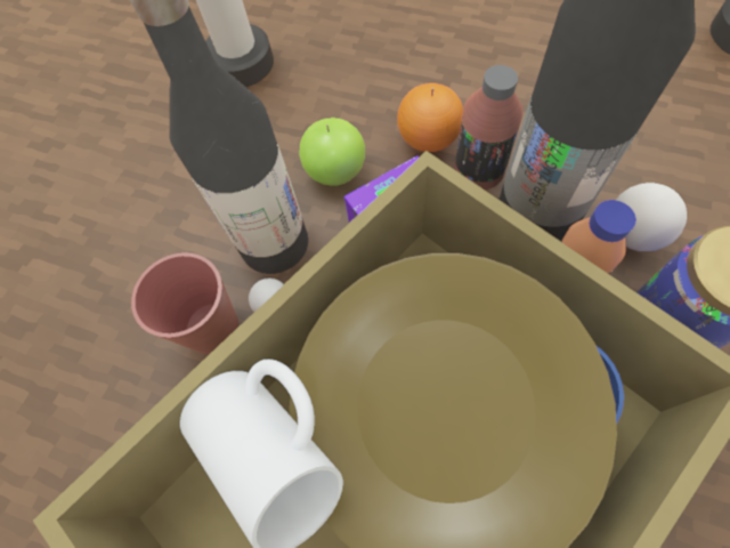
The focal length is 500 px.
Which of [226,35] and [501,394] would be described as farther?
[226,35]

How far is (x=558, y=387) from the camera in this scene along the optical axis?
360 mm

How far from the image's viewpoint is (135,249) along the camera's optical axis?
21.90 inches

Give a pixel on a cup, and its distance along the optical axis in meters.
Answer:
[185,303], 0.497 meters

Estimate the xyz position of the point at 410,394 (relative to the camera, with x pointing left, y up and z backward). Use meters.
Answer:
(-0.035, -0.093, -0.388)

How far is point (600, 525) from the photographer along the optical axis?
0.376 metres

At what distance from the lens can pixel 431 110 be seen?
1.737ft

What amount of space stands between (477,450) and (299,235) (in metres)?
0.265

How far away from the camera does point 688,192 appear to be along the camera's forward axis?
54.2 cm

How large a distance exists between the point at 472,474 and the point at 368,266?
0.205 metres

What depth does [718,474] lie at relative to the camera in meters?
0.425

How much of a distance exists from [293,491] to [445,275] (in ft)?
0.640

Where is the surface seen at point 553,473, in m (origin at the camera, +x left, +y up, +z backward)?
(-0.130, -0.137, -0.345)

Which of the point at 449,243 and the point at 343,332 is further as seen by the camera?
the point at 449,243

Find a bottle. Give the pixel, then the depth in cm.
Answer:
(226, 143), 35.6 cm

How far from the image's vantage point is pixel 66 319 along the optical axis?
52.5 cm

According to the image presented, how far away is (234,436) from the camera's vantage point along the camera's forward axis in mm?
329

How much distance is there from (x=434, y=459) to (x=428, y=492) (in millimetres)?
23

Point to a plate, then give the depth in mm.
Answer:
[459,408], 377 mm
